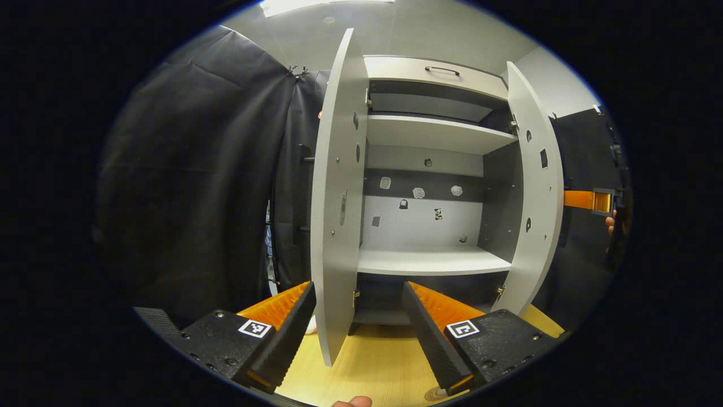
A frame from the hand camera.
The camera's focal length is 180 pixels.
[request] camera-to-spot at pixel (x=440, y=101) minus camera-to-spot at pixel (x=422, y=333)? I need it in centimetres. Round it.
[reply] 40 centimeters.
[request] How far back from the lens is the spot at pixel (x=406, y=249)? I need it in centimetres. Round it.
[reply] 60 centimeters.
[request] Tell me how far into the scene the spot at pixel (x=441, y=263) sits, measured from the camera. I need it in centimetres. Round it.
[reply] 45 centimeters.
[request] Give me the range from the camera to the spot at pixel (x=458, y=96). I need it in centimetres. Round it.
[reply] 42 centimeters.
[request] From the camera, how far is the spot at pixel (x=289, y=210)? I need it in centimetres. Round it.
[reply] 77 centimeters.
